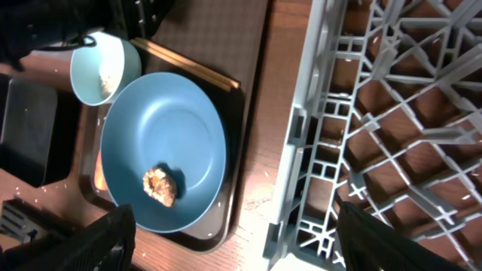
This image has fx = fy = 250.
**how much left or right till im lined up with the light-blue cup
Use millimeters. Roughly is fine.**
253 millimeters to the left.

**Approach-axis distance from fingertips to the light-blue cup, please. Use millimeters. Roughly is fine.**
Around 335 millimeters.

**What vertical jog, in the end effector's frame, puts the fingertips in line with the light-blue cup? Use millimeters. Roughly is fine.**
7 millimeters up.

